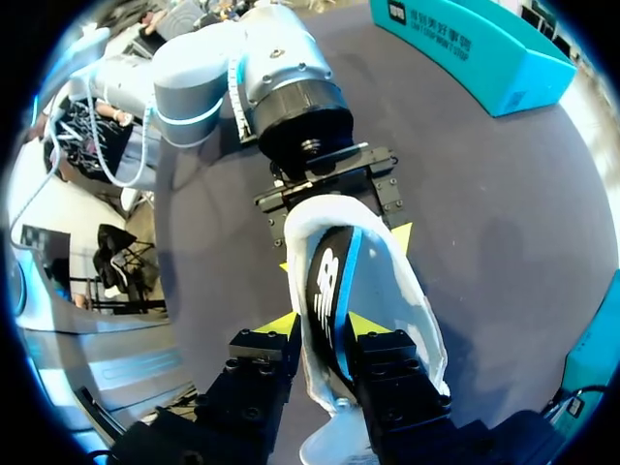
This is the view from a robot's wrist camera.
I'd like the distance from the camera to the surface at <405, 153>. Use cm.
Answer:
Estimated at 21.3 cm.
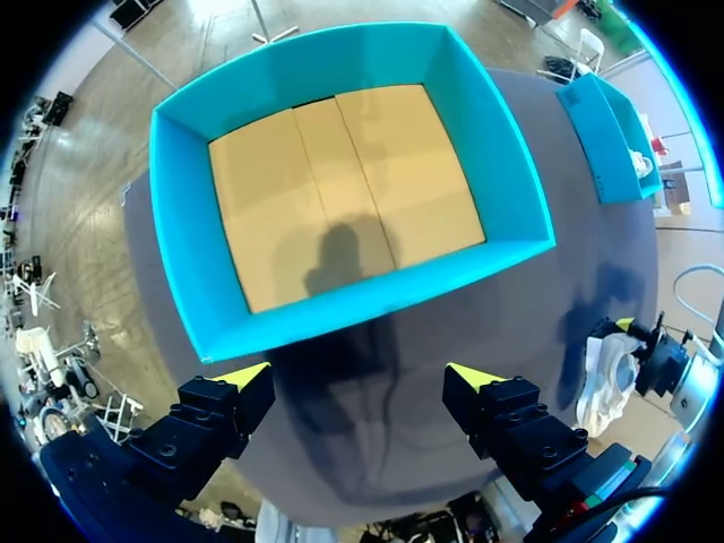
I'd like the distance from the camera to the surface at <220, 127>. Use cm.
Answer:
Estimated at 25.3 cm.
